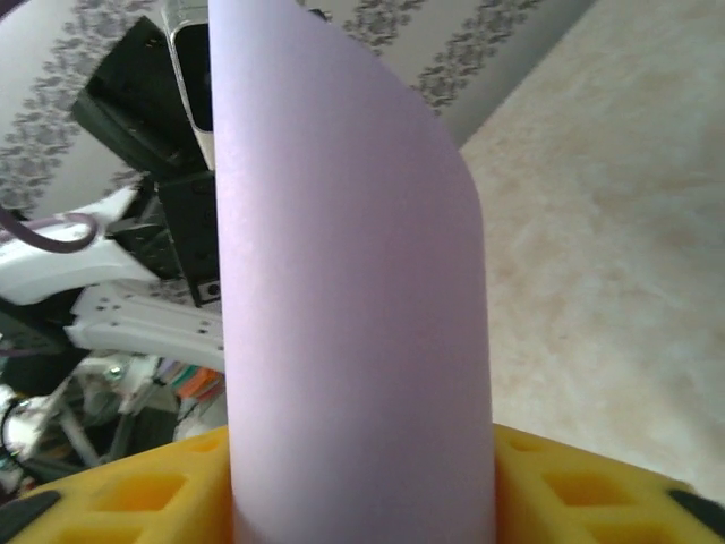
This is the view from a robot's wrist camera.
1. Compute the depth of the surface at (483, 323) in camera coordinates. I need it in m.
~0.073 m
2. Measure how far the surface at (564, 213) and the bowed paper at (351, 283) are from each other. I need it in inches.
~18.0 in
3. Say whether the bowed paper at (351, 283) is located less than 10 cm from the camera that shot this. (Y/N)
Y
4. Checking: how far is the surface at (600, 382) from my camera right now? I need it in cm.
~34.6 cm
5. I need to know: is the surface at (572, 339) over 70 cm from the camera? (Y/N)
N
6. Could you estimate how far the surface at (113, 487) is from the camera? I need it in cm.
~6.7 cm
